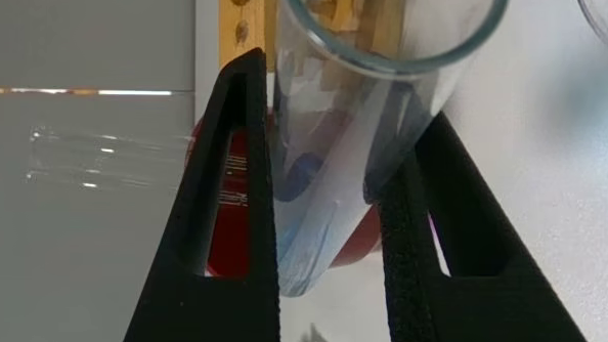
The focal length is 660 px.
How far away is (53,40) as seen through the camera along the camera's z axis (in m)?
0.43

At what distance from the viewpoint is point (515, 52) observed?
28.3 cm

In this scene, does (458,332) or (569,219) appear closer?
(458,332)

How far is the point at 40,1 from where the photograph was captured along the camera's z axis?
1.399 ft

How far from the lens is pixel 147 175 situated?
49.0 centimetres

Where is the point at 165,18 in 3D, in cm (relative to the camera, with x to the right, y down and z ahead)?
(-10.5, -11.5, 48.5)

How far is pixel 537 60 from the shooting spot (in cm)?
27.4

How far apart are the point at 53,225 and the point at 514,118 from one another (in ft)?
1.03

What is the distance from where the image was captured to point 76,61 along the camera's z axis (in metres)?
0.45

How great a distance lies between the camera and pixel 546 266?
0.28 meters

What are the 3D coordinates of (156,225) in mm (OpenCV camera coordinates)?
(-112, 40, 498)

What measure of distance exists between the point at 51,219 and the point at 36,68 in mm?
104

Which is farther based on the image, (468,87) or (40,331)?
(40,331)

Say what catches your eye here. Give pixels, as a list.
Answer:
- tube (373, 41)

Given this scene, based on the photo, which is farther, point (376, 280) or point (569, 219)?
point (376, 280)

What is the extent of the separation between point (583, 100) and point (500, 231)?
194 millimetres

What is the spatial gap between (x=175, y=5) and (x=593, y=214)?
0.34 m

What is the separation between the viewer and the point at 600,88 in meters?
0.26
